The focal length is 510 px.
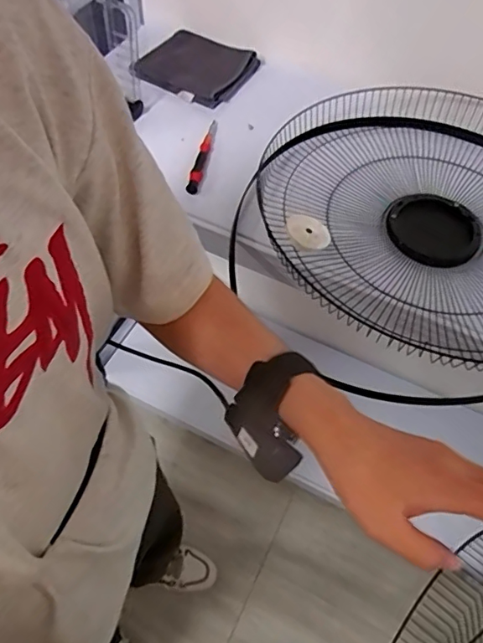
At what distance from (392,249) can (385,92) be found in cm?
28.8

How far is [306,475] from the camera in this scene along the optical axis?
1319mm

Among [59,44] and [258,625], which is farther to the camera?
[258,625]

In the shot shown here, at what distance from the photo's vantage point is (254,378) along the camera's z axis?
0.393 metres

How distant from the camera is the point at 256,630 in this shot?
1264mm

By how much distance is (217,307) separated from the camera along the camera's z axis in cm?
42.6

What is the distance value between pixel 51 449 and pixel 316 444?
176mm

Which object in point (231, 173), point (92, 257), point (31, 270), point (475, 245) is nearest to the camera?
point (31, 270)

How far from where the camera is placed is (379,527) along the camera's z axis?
320 millimetres

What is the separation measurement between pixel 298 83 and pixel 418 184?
328mm

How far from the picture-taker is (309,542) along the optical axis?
4.505 ft

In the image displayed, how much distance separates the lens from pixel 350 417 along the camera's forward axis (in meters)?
0.360

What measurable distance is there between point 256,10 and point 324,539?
1.251m

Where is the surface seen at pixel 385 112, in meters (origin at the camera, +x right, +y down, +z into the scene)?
(0.236, -0.343, 0.837)

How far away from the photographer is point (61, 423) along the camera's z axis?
0.332 metres

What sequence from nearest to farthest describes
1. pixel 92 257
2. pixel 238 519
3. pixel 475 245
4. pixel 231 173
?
pixel 92 257 → pixel 475 245 → pixel 231 173 → pixel 238 519

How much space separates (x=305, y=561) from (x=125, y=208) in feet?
4.079

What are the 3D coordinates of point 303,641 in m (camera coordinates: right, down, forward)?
(0.152, 0.783, 1.252)

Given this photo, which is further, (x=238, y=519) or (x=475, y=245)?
(x=238, y=519)

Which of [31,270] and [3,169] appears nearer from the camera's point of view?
[3,169]

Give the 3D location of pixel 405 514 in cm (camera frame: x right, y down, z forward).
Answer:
(10.1, 11.9, 31.6)

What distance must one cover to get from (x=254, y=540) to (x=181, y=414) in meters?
0.391

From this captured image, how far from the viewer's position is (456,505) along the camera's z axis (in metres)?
0.309
